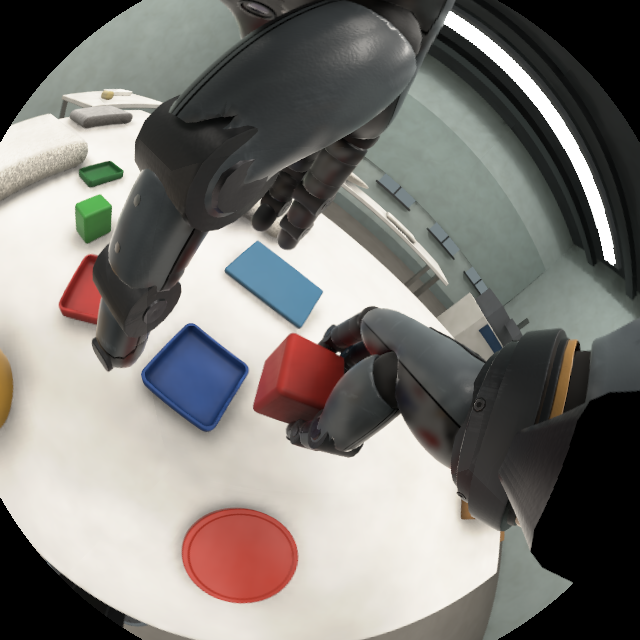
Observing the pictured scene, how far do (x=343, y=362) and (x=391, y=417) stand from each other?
8.4cm

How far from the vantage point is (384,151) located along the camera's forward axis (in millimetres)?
3593

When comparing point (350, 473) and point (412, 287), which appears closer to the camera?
point (350, 473)

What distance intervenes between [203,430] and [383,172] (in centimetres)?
526.6

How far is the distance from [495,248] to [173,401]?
6149 millimetres

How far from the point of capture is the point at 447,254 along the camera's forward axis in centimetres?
461.1

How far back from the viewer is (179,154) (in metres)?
0.021

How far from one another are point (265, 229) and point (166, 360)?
0.170 meters

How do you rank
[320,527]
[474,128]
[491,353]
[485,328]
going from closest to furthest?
1. [320,527]
2. [485,328]
3. [491,353]
4. [474,128]

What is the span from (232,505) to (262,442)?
3.12 inches

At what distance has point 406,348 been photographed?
3.13 inches

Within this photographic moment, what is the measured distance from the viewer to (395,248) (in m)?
4.865

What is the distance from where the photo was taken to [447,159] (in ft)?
10.714

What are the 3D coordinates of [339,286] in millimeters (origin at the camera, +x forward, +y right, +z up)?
(501, 45, 77)

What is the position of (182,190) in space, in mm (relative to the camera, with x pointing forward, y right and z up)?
(23, -20, 18)

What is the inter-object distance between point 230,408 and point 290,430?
104 mm

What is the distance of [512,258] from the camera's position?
3.946m

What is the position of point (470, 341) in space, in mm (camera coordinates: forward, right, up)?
(2257, 1843, -263)

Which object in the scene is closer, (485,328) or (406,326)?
(406,326)

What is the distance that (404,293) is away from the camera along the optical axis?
2.549 feet

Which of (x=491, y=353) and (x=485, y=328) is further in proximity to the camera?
(x=491, y=353)

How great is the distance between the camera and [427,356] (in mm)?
69

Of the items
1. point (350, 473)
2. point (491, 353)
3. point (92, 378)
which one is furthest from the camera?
point (491, 353)
